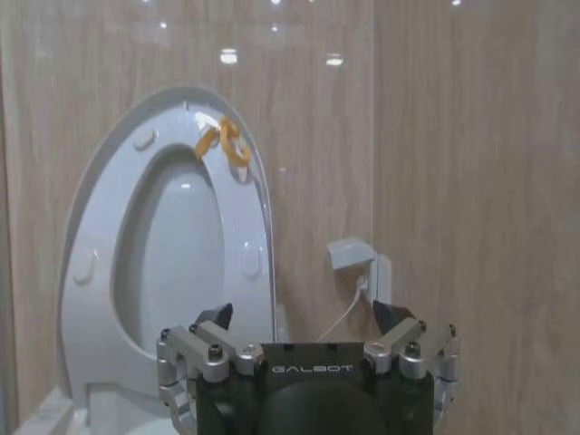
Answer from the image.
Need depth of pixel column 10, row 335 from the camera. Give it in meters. 0.852m
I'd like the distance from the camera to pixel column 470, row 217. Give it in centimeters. 43.5cm
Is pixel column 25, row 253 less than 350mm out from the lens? no
